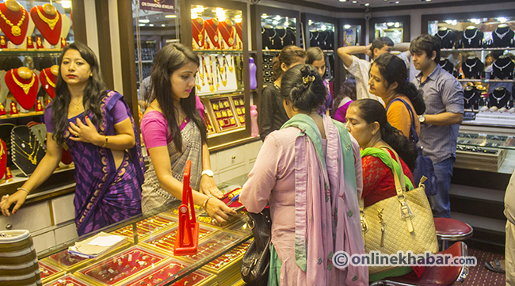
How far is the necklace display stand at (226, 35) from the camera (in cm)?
424.2
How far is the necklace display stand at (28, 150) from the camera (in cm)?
264.0
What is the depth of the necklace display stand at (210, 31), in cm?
408.6
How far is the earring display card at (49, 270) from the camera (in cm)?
136.8
